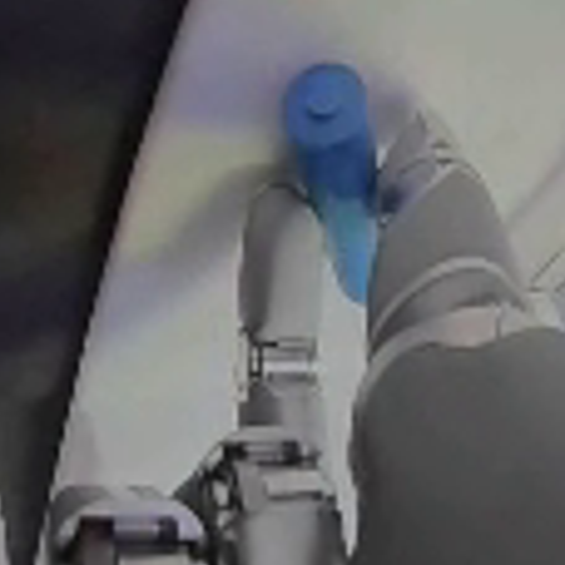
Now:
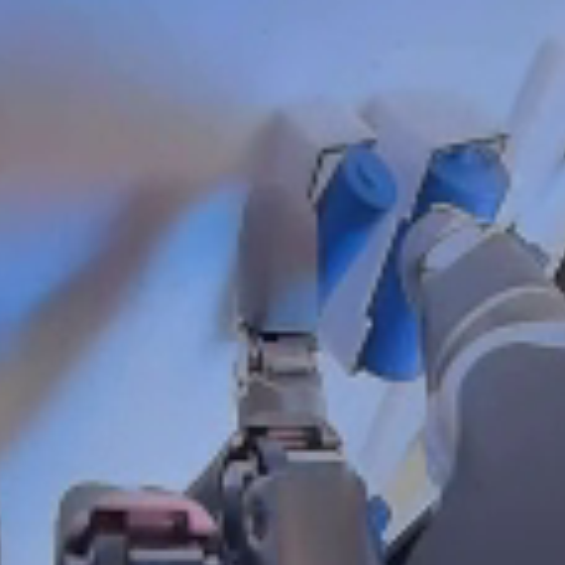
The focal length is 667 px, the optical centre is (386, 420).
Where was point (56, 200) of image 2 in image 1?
[497, 40]
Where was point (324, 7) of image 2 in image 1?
out of view
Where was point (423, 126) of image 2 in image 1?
out of view
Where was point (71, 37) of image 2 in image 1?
out of view
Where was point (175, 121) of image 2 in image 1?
out of view
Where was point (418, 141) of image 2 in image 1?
out of view
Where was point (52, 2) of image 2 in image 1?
out of view
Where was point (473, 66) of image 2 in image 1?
out of view
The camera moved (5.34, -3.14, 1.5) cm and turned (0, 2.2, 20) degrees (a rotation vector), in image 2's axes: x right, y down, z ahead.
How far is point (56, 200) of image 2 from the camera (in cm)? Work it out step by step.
Match in image 1: (497, 40)
Lens distortion: too large to triangulate
Depth ≈ 10.7 cm
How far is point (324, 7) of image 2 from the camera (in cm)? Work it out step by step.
Match in image 1: out of view, so can't triangulate
Depth ≈ 12.8 cm
